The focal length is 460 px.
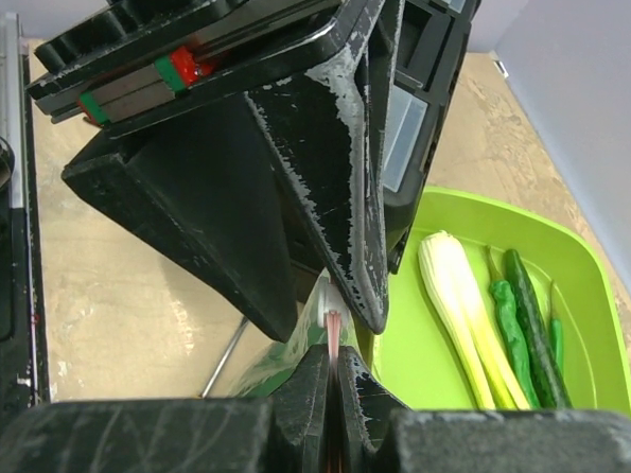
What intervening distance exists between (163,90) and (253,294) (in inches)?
2.48

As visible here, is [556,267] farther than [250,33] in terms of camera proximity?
Yes

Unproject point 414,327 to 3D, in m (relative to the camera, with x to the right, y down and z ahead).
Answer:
(0.110, 0.101, 0.505)

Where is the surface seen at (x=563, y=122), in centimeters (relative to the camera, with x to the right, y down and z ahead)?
(39.8, -18.3, 71.4)

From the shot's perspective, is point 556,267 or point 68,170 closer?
point 68,170

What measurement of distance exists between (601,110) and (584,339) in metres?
0.35

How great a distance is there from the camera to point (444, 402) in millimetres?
472

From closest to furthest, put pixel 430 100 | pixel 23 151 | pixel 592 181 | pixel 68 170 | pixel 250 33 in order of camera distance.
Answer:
pixel 250 33 < pixel 68 170 < pixel 430 100 < pixel 23 151 < pixel 592 181

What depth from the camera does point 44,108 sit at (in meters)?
0.11

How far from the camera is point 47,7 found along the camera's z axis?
574mm

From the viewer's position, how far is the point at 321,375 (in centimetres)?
10.7

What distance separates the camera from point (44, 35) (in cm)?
59.7

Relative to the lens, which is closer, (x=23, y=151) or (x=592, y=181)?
(x=23, y=151)

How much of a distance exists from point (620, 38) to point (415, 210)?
0.52 metres

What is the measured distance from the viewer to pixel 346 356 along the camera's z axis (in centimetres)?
12.3

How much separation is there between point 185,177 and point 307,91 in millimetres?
43

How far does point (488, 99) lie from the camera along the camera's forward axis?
2.447 ft

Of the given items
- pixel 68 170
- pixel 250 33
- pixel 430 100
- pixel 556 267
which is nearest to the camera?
pixel 250 33

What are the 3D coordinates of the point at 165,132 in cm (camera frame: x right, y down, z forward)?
(-3.6, -2.5, 11.3)

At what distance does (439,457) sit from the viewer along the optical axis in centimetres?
3.0

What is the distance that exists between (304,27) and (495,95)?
0.76 meters

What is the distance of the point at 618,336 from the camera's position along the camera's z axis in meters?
0.48

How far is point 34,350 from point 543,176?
68.6 centimetres
